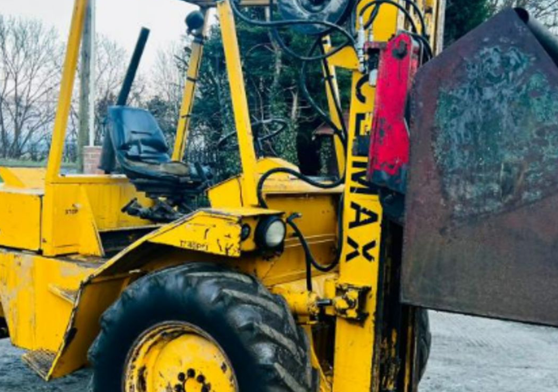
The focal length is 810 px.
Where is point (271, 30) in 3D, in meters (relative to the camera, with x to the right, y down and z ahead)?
(-0.04, -0.89, 4.46)

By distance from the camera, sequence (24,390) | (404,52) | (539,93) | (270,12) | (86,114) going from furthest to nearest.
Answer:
(86,114), (24,390), (270,12), (404,52), (539,93)

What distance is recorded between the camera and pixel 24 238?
4823 mm

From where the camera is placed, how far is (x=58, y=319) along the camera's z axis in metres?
4.65

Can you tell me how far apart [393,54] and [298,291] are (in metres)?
1.26

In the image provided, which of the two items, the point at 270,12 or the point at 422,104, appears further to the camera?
the point at 270,12

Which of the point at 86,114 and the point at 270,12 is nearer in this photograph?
the point at 270,12

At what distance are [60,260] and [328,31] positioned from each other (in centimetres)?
204

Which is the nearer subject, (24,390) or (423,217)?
(423,217)

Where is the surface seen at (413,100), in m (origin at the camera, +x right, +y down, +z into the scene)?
(0.56, -0.39, 3.34)

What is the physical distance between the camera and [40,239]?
15.6ft

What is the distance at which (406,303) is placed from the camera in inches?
134

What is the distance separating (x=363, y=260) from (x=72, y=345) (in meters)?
1.70

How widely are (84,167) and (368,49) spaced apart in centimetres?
1114

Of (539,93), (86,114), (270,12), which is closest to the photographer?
(539,93)

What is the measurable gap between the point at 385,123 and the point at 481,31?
24.6 inches

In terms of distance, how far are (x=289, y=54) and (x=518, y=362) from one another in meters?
4.22

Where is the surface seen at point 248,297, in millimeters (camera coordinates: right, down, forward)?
(-134, 453, 3614)

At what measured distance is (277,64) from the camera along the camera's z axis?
12034mm

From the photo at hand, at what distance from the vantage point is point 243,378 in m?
3.53

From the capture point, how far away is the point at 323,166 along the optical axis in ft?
24.5

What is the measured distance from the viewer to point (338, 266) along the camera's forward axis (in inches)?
177

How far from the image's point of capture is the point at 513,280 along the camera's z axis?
3094 mm
